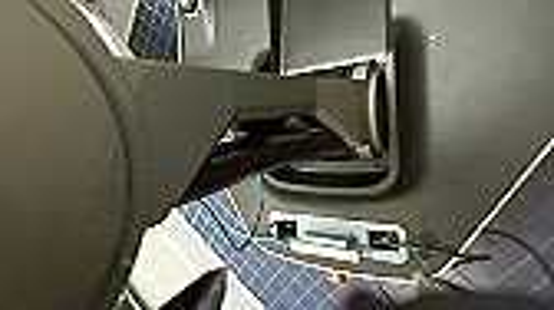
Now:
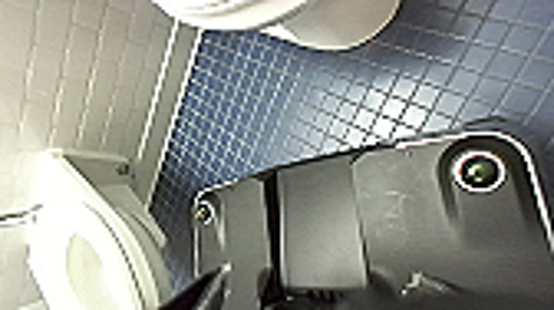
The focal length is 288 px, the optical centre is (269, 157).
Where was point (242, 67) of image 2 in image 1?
out of view
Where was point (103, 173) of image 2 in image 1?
out of view
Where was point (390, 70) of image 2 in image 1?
out of view
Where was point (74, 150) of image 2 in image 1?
out of view
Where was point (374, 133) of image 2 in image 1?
out of view
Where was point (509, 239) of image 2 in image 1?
out of view
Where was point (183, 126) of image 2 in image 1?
out of view
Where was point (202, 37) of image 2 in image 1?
out of view
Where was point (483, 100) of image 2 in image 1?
out of view
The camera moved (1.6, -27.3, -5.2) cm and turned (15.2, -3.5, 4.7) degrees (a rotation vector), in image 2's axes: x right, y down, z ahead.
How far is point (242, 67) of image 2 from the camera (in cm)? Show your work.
Match in image 1: out of view, so can't triangulate
Depth ~ 96.7 cm
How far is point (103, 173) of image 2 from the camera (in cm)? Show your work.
Match in image 1: out of view, so can't triangulate
Depth ~ 108.2 cm
